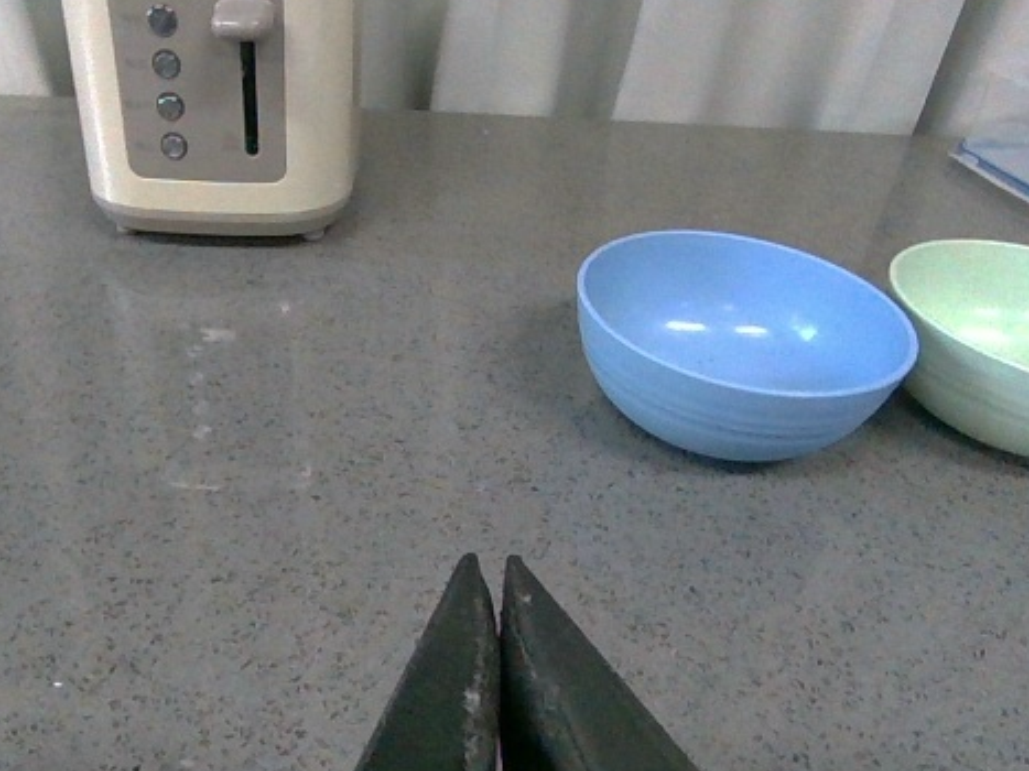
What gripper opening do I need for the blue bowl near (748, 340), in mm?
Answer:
Approximately 118 millimeters.
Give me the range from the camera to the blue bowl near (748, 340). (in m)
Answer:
Approximately 0.409 meters.
